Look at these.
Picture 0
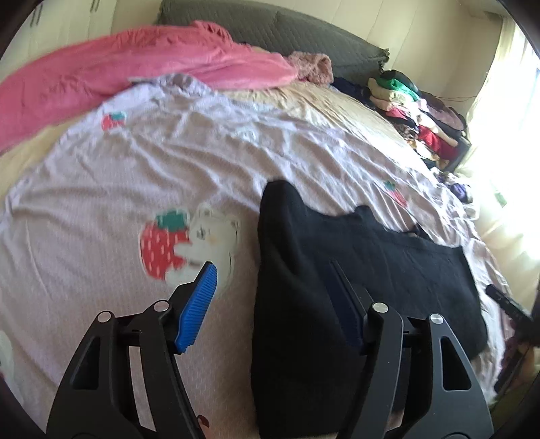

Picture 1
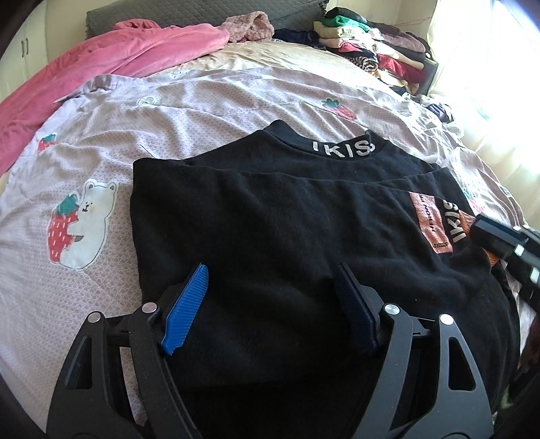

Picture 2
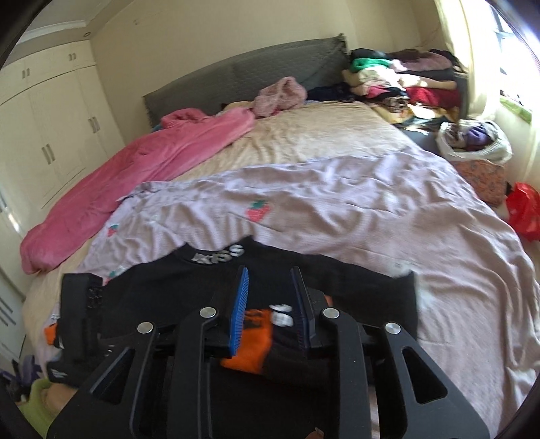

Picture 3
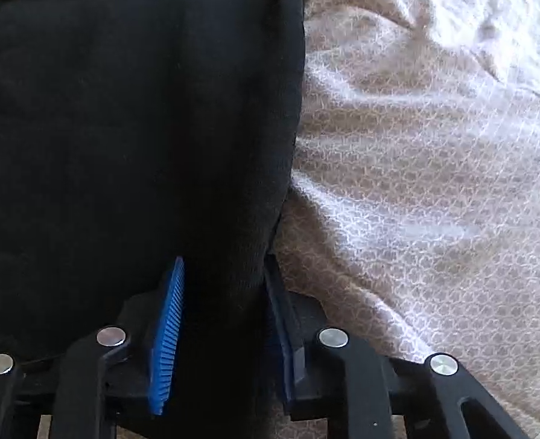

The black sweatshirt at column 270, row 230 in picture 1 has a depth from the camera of 122 mm.
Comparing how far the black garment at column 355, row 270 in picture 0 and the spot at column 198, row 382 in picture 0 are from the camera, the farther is the black garment at column 355, row 270 in picture 0.
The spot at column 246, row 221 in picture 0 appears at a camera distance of 206 mm.
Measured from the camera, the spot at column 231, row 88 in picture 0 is 592 mm away.
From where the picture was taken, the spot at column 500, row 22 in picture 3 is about 167 mm away.
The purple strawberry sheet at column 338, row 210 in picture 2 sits 365 mm from the camera.
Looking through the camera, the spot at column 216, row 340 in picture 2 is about 64 mm away.
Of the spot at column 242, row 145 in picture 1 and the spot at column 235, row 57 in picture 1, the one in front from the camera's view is the spot at column 242, row 145 in picture 1.
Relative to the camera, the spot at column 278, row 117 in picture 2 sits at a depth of 1257 mm.
